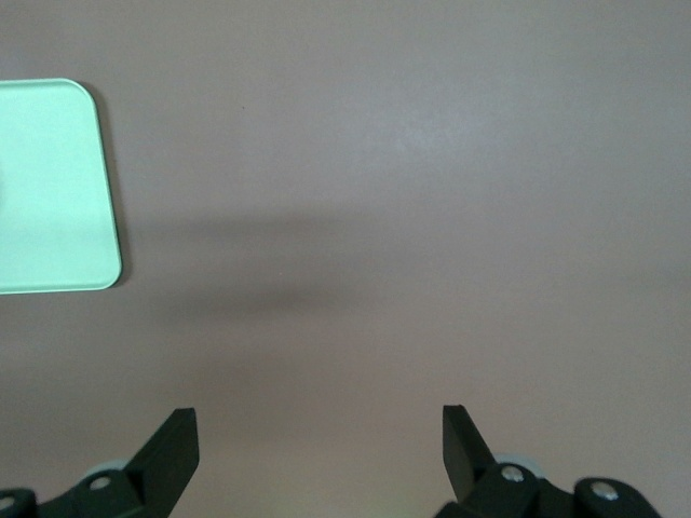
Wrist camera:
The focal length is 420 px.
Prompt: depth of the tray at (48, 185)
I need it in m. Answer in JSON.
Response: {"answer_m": 0.532}

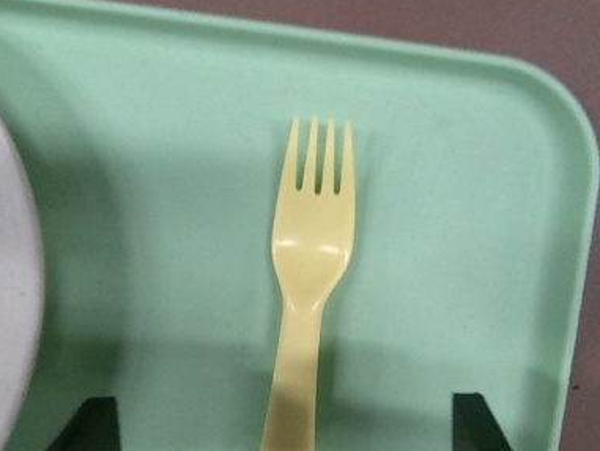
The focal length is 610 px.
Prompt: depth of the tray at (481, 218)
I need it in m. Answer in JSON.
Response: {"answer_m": 0.189}

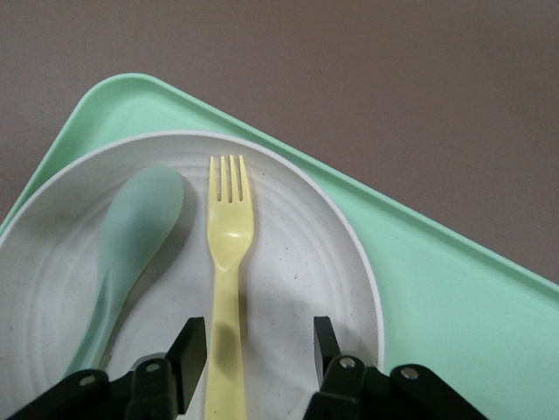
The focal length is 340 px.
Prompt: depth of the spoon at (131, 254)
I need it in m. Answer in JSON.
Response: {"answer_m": 0.156}

